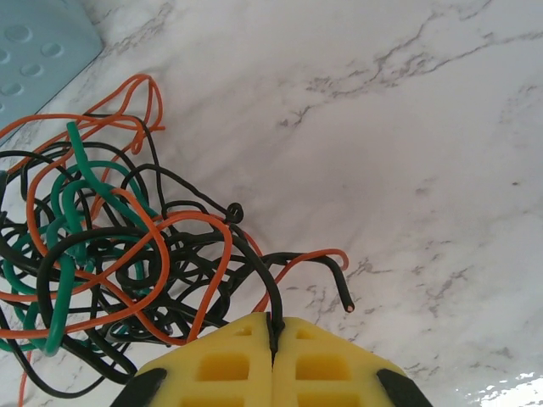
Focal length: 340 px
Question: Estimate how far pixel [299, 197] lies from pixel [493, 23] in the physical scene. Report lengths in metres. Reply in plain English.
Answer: Pixel [493, 23] and pixel [299, 197] sit about 0.096 metres from each other.

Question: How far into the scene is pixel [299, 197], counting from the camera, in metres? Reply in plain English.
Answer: The estimated depth of pixel [299, 197] from the camera is 0.141 metres.

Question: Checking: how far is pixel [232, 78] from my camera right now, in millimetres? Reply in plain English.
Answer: The distance between the lens and pixel [232, 78] is 152 millimetres.

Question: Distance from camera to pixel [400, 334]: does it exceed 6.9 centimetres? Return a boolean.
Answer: True

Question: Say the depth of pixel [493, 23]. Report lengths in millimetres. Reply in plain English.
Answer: Seen from the camera, pixel [493, 23] lies at a depth of 122 millimetres.

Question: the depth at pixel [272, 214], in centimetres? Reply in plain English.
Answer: The z-distance from the camera to pixel [272, 214] is 14.4 centimetres.

